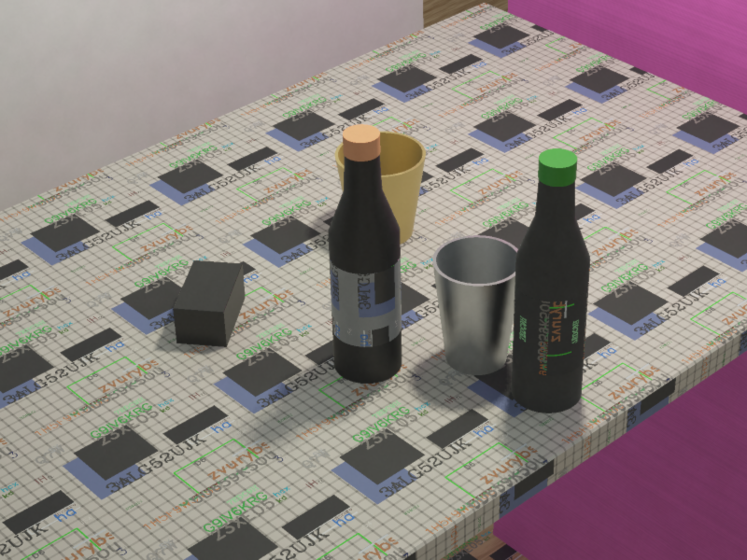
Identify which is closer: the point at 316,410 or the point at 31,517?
the point at 31,517

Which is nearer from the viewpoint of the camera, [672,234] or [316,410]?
[316,410]

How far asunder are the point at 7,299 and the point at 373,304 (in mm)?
380

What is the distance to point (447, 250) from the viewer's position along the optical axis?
1408mm

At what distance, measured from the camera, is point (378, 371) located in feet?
4.619

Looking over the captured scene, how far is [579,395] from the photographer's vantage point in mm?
1385

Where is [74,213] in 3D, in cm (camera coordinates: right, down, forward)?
(-30.2, -6.7, 165.2)

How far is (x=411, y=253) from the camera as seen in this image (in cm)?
157.9

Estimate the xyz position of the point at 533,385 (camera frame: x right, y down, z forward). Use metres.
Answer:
(0.134, 0.088, 1.363)

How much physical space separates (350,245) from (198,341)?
0.669 feet

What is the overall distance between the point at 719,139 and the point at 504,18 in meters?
0.370

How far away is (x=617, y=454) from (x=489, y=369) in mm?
921

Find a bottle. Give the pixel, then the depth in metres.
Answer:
(365, 267), 1.345 metres

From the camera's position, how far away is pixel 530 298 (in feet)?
4.319

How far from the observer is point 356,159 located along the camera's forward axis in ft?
4.278

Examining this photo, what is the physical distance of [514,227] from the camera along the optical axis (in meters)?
1.613

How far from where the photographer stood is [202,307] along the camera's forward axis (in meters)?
1.446

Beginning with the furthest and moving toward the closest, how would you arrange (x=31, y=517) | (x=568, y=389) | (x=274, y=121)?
1. (x=274, y=121)
2. (x=568, y=389)
3. (x=31, y=517)
